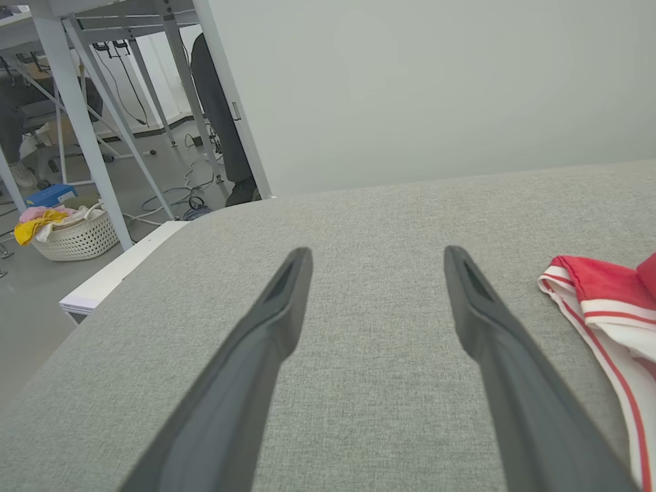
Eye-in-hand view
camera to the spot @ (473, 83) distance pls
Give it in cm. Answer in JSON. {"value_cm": 56.2}
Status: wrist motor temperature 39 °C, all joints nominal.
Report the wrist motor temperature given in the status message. 39 °C
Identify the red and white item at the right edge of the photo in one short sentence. It is a piece of red and white striped fabric.
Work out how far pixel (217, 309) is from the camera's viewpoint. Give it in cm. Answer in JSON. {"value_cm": 31.6}
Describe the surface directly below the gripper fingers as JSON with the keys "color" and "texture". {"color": "grey", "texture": "woven fabric"}
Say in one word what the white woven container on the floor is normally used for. Storage
